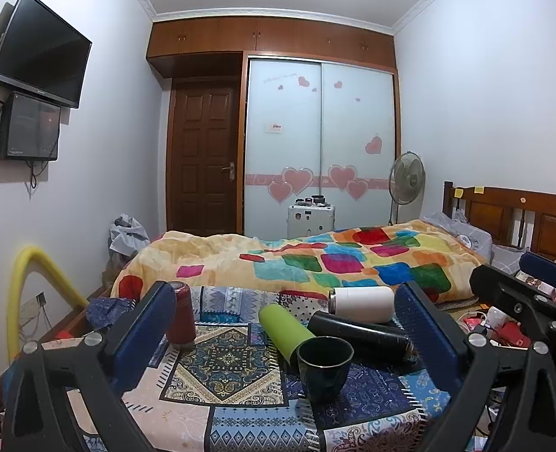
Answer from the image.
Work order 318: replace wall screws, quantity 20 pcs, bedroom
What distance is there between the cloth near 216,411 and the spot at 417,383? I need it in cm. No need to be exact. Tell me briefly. ~31 cm
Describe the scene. A bedroom with white walls is seen from between dark gripper fingers. A patterned cloth in front holds several items, including a dark cup and a green cylinder, with a colourful blanket behind it. At the back are a brown door and a pale wardrobe decorated with pink hearts.
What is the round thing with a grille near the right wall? An electric fan.
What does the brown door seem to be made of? Dark brown wood.
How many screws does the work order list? The work order lists 20 pcs.
